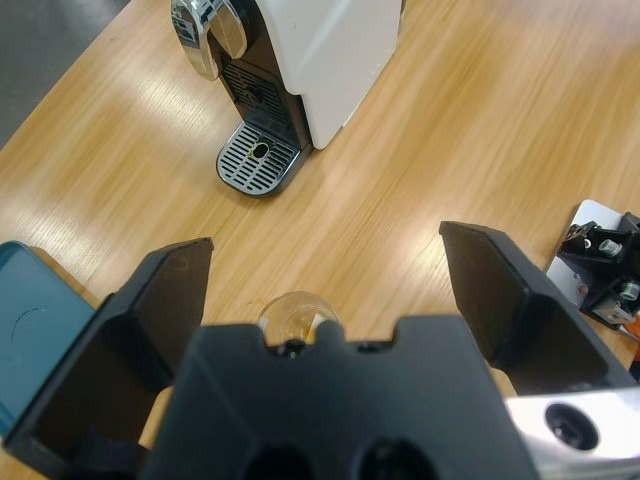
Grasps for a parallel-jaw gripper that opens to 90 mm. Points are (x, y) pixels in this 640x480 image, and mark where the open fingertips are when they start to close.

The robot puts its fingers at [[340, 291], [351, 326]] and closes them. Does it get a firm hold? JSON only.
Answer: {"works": false, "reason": "misses"}

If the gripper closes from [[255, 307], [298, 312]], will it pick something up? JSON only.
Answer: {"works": false, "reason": "slips"}

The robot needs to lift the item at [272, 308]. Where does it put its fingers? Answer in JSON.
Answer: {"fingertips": [[290, 284], [299, 319]]}

